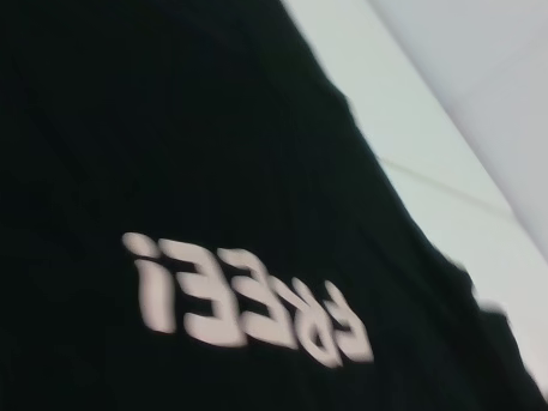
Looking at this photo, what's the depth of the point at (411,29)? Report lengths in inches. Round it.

42 in

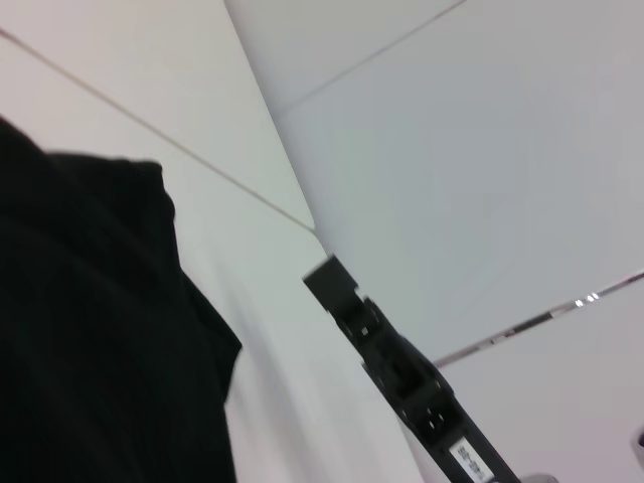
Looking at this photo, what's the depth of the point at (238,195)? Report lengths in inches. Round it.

21 in

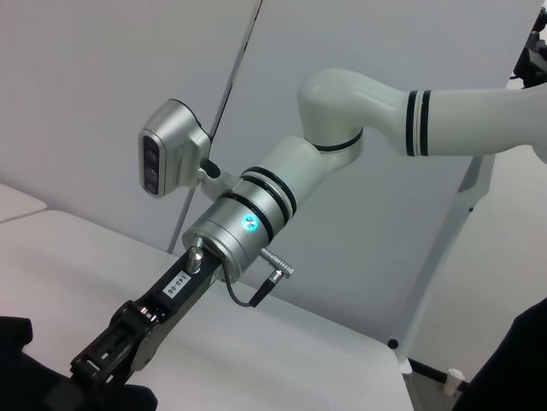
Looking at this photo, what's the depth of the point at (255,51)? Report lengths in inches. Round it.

30 in

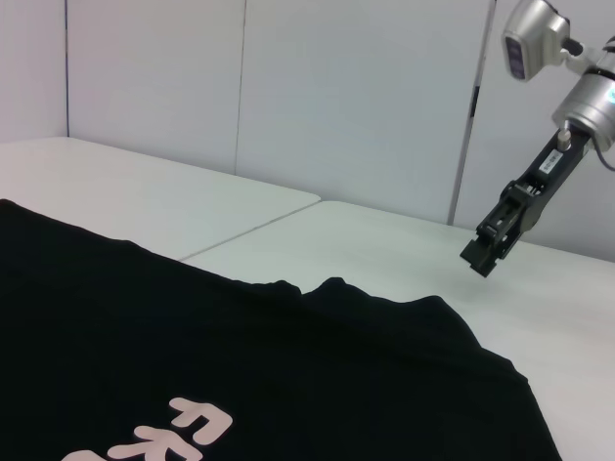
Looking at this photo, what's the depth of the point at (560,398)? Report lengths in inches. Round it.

18 in

